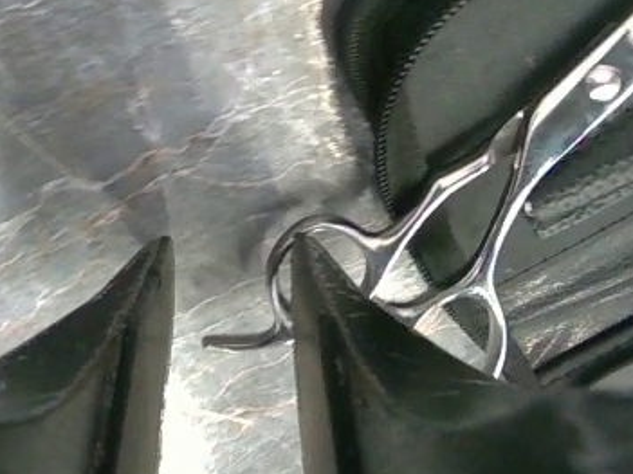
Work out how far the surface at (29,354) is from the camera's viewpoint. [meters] About 0.09 meters
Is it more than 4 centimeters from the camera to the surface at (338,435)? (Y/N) Y
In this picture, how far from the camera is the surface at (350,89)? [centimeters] About 14 centimeters
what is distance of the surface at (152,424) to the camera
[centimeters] About 12 centimeters
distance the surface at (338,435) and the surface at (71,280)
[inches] About 3 inches
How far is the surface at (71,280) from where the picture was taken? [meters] About 0.15 meters
